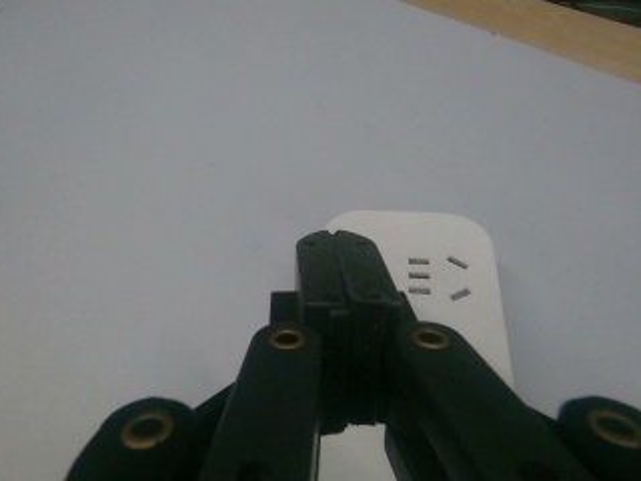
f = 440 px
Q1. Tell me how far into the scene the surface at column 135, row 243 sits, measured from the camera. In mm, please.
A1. 218 mm.

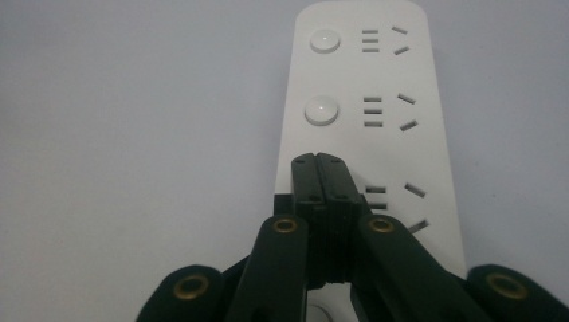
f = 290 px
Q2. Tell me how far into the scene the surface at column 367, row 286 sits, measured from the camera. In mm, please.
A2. 65 mm.

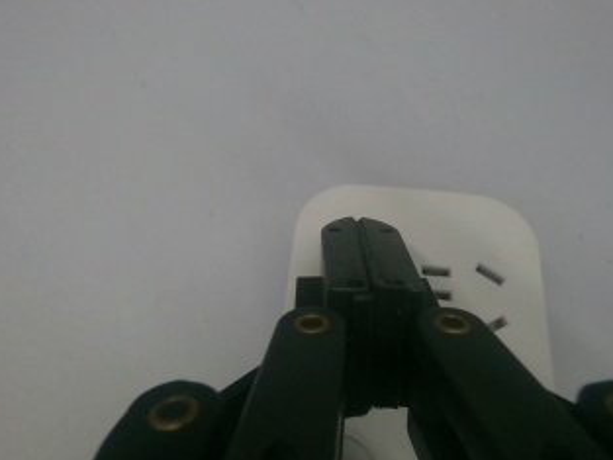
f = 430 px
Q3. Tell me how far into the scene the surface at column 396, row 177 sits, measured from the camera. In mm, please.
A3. 160 mm.

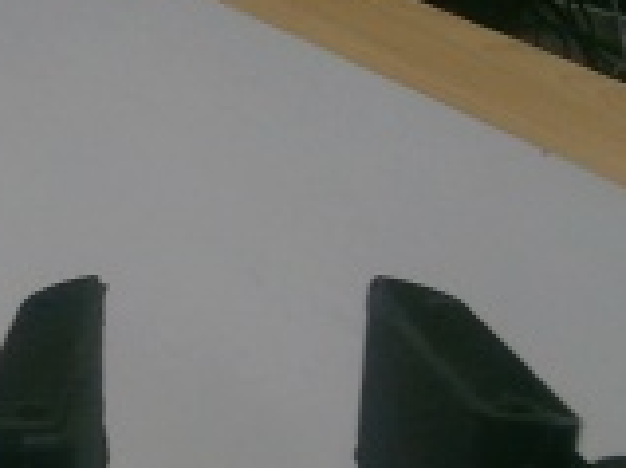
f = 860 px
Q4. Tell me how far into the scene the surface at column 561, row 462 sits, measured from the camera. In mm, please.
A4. 76 mm.

